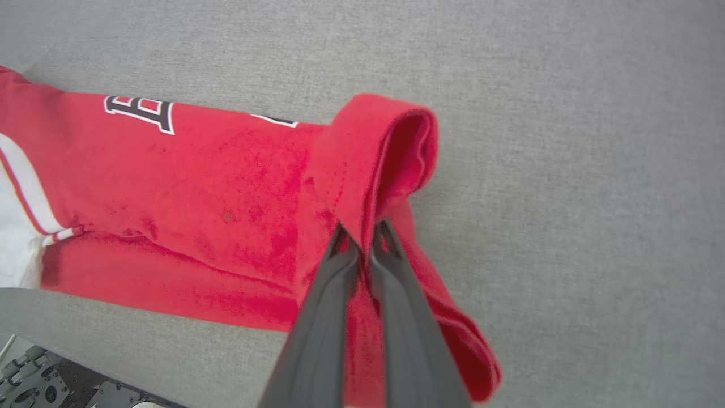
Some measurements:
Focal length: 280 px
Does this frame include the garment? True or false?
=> True
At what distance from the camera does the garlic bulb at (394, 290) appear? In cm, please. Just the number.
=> Not in this picture
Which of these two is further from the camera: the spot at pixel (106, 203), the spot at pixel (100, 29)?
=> spot at pixel (100, 29)
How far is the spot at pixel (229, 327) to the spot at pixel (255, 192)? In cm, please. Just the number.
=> 8.9
